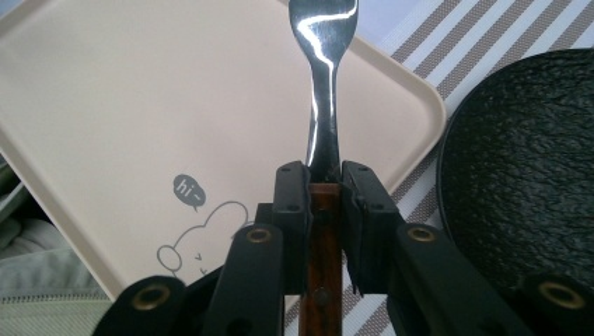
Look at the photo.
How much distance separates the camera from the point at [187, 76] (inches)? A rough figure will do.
10 in.
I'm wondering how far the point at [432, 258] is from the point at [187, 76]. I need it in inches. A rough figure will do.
10 in.
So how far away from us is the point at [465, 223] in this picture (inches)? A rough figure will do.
8 in.
